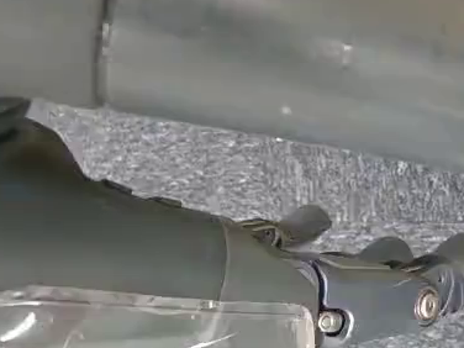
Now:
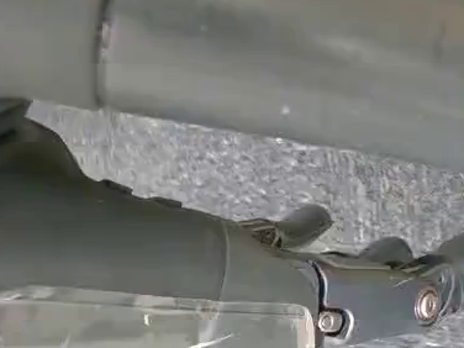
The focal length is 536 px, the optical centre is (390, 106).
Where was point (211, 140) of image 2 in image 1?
[146, 121]
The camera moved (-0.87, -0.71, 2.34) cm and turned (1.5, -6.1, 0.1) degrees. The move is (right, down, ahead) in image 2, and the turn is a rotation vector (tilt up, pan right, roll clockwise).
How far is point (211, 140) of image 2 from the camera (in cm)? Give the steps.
In image 1: (146, 121)
Lens distortion: small
Without the rotation = (146, 121) rotated by (-1.5, 6.1, -0.1) degrees = (212, 135)
Disparity in y = 135 - 140 = -5 px, too small to triangulate
Depth ≈ 86.7 cm
